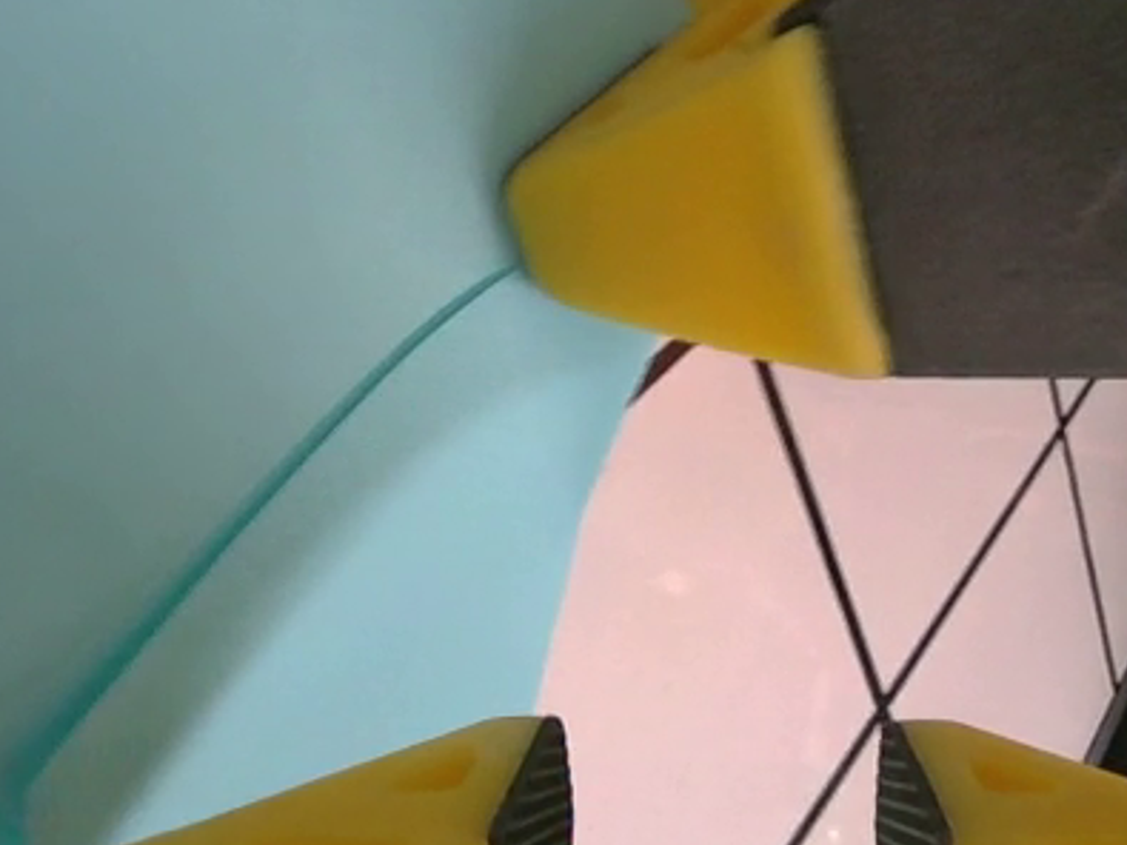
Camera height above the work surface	0.12 m
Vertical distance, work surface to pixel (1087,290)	0.08 m
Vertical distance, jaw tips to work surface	0.06 m
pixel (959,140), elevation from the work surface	0.07 m
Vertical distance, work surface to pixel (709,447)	0.00 m
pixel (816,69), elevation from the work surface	0.06 m
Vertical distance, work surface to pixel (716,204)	0.05 m
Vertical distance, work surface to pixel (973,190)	0.07 m
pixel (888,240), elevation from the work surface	0.06 m
